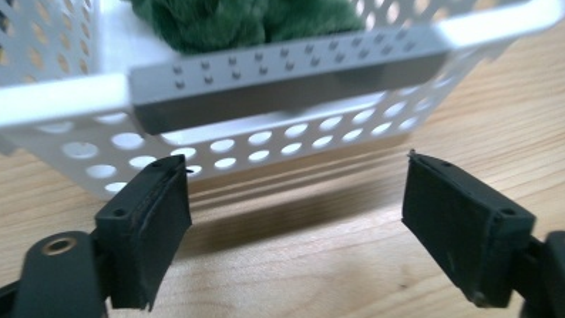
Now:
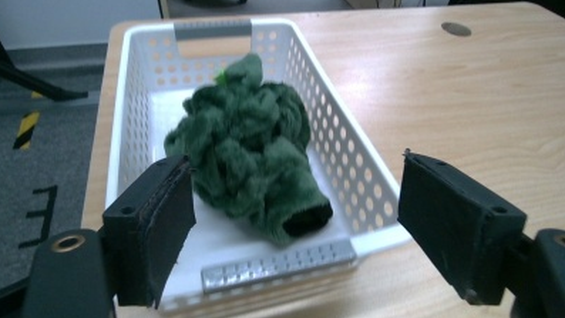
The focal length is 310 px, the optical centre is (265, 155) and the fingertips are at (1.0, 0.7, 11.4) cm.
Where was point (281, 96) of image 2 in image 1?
out of view
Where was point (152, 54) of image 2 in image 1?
out of view
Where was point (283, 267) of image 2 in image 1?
[306, 68]
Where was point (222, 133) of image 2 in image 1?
out of view
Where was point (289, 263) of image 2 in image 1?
[318, 58]
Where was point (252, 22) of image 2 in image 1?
out of view
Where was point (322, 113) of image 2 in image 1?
out of view
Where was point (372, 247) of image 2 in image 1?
[485, 35]
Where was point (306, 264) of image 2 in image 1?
[352, 63]
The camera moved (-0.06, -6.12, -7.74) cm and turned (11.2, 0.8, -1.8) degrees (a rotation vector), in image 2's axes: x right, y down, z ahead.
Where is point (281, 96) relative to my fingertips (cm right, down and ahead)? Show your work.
Same point in image 1: out of view, so can't triangulate
Depth by eye ≈ 25.6 cm
Right of the camera = (x − centre x) × depth ÷ focal length = (281 − 265) × 25.6 ÷ 310 = 1.3 cm
Down from the camera = (y − centre y) × depth ÷ focal length = (96 − 155) × 25.6 ÷ 310 = -4.9 cm
Offset = (right, down, depth) − fingertips = (1.3, -4.9, 25.6) − (1.0, 0.7, 11.4) = (0.3, -5.6, 14.2) cm
Between the fingers? no
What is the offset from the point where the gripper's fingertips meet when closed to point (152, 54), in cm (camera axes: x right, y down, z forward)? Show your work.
Same point in image 1: out of view, so can't triangulate
Depth by eye ≈ 31.9 cm
Right of the camera = (x − centre x) × depth ÷ focal length = (152 − 265) × 31.9 ÷ 310 = -11.6 cm
Down from the camera = (y − centre y) × depth ÷ focal length = (54 − 155) × 31.9 ÷ 310 = -10.4 cm
Offset = (right, down, depth) − fingertips = (-11.6, -10.4, 31.9) − (1.0, 0.7, 11.4) = (-12.6, -11.1, 20.5) cm
Between the fingers? no
